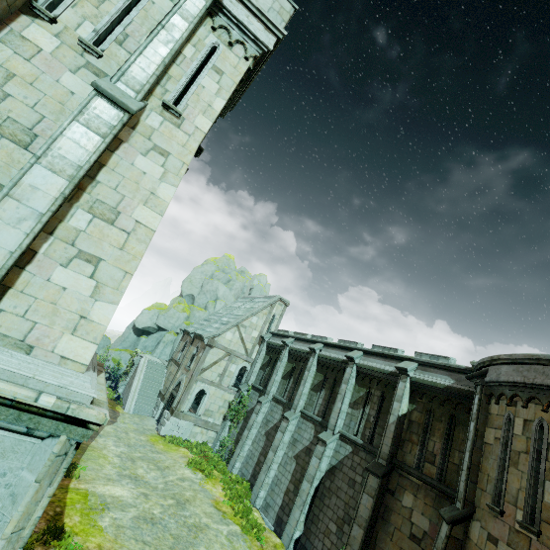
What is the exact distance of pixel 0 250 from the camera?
5.33 meters

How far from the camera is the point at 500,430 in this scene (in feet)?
31.2

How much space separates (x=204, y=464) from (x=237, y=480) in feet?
7.68

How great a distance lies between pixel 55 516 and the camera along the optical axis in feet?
35.7

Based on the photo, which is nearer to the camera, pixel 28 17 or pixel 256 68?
pixel 28 17

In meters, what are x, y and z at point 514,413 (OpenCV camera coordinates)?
(7.00, 4.03, 9.17)

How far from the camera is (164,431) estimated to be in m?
23.7

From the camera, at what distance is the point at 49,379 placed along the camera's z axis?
5.62m

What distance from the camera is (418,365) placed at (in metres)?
15.0

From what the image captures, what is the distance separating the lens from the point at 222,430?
25.4m

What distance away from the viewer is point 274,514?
690 inches

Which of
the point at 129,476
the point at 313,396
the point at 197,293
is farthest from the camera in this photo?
the point at 197,293

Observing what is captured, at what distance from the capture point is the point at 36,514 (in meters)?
5.59

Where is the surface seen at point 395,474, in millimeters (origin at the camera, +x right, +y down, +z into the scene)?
(5119, 8406, 13672)

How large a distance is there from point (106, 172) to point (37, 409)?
4525 mm

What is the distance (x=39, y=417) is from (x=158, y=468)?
15972 mm

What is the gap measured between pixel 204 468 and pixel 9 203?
63.3 feet

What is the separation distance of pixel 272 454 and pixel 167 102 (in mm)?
19184

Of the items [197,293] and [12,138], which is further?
[197,293]

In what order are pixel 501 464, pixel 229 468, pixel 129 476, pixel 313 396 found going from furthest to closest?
pixel 229 468 → pixel 313 396 → pixel 129 476 → pixel 501 464

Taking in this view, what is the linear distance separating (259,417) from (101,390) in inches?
694

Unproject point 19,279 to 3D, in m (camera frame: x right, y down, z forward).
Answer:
(-4.51, 0.06, 5.80)

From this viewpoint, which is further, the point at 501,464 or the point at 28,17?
the point at 501,464
